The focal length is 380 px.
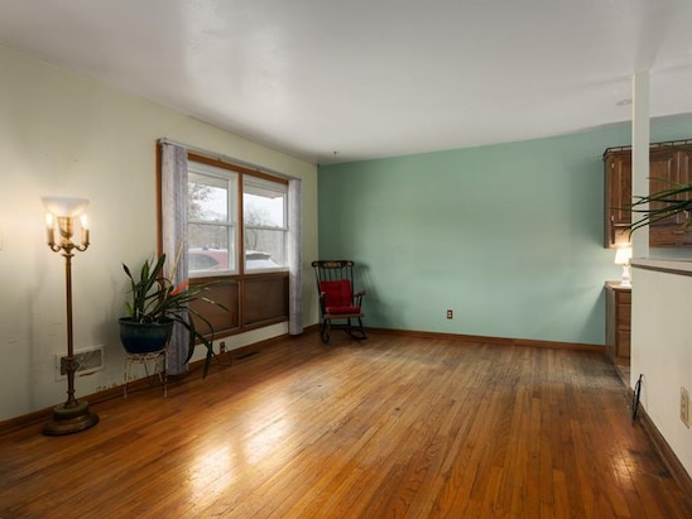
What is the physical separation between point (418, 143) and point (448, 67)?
198 cm

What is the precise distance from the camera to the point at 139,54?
2607 millimetres

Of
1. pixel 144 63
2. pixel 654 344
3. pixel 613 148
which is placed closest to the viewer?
pixel 654 344

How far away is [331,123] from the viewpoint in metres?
3.92

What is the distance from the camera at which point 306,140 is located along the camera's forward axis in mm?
4557

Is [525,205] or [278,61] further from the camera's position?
[525,205]

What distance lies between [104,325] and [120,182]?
117cm

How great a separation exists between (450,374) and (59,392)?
3.13 metres

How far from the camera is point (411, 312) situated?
17.0ft

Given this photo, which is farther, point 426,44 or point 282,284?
point 282,284

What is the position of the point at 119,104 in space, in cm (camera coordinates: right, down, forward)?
(-186, -128, 317)

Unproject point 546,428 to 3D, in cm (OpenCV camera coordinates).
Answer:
(130, 109, 237)

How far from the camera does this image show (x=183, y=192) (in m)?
3.57

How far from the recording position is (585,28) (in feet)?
7.24

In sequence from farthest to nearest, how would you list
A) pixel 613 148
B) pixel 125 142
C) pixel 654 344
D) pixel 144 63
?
pixel 613 148 → pixel 125 142 → pixel 144 63 → pixel 654 344

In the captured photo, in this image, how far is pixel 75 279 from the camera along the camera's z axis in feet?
9.46

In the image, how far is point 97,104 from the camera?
3029mm

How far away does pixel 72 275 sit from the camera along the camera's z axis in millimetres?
2860

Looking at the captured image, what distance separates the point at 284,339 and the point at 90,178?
2.90 metres

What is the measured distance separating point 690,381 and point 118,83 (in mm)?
4182

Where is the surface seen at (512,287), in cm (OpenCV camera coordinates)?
(207, 35, 457)

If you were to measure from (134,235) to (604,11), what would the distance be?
3690mm

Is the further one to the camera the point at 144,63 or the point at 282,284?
the point at 282,284
